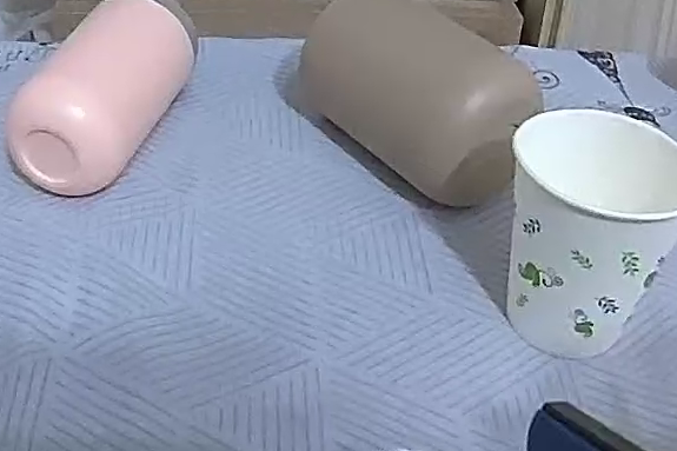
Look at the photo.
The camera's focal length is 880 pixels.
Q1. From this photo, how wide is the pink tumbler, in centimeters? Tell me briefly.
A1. The pink tumbler: about 5.9 cm.

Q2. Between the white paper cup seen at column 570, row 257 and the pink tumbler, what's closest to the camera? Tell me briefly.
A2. The white paper cup is closest.

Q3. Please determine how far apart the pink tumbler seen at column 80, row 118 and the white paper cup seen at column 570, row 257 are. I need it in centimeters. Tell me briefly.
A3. The distance is about 21.0 cm.

